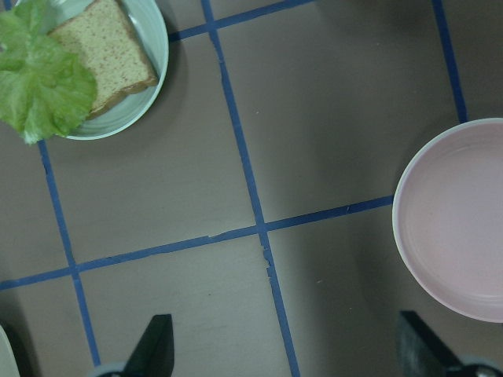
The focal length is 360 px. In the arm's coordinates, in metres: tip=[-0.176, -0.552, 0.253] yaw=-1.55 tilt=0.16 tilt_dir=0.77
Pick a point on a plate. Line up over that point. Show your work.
Plate: at (448, 203)
Where the gripper would land: (291, 239)
Gap right in the image: about 0.169 m
Gap up in the image: about 0.038 m
Image right, in the arm's axes = (cos(yaw), sin(yaw)) = (cos(-1.55), sin(-1.55)) = (0.021, -1.000)
Image up, in the arm's axes = (-sin(yaw), cos(yaw)) = (1.000, 0.021)
Move = gap right * image right + gap up * image up = 0.169 * (0.021, -1.000) + 0.038 * (1.000, 0.021) = (0.042, -0.168) m
Goal = tip + move = (-0.176, -0.552) + (0.042, -0.168) = (-0.134, -0.720) m
Distance to move = sqrt(0.042^2 + (-0.168)^2) = 0.173 m
Lined up before the move (within 0.02 m)? 0.173 >= 0.02, so no
